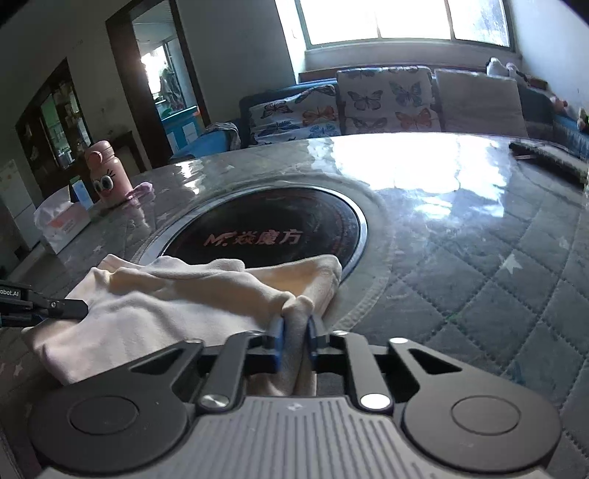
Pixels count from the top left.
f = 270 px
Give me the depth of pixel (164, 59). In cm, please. 291.0cm
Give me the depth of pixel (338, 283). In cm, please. 18.5cm
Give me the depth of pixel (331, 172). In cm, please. 36.9cm
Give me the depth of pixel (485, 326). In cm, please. 14.3cm
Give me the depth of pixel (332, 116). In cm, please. 151.9cm
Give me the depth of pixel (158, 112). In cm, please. 222.6cm
